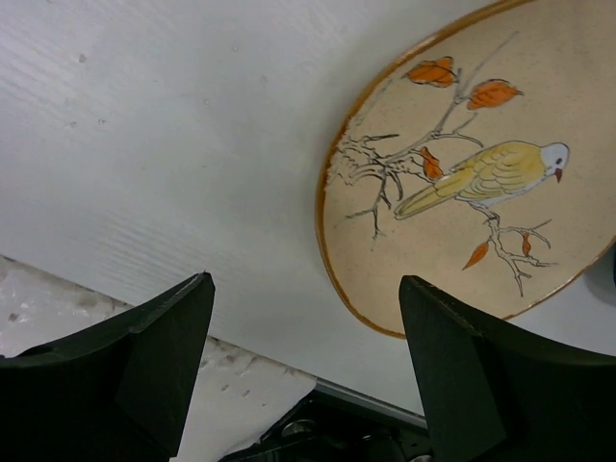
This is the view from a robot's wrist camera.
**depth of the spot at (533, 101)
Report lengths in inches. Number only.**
7.4

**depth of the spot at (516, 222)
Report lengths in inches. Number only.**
9.0

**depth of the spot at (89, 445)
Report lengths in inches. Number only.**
2.7

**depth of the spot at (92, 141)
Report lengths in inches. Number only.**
6.5

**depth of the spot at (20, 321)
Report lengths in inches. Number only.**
8.0

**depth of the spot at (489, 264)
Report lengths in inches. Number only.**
9.5

